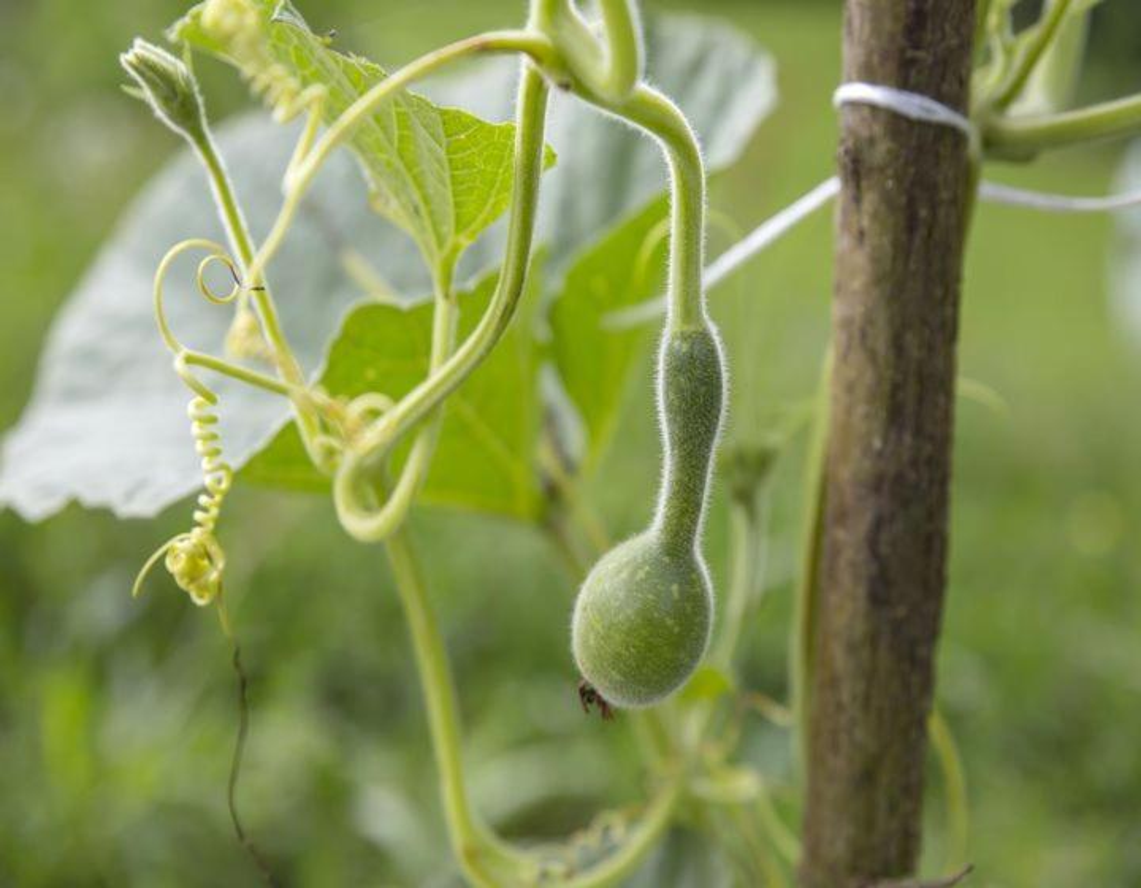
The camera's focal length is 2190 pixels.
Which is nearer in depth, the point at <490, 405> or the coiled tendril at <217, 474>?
The coiled tendril at <217, 474>.
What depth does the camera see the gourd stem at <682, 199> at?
44.8cm.
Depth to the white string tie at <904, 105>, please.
50.6cm.
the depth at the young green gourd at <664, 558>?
46.7cm.
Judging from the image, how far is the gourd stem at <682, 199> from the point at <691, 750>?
23.5cm.
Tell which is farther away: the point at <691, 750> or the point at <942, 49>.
The point at <691, 750>.
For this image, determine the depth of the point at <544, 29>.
43.6cm.
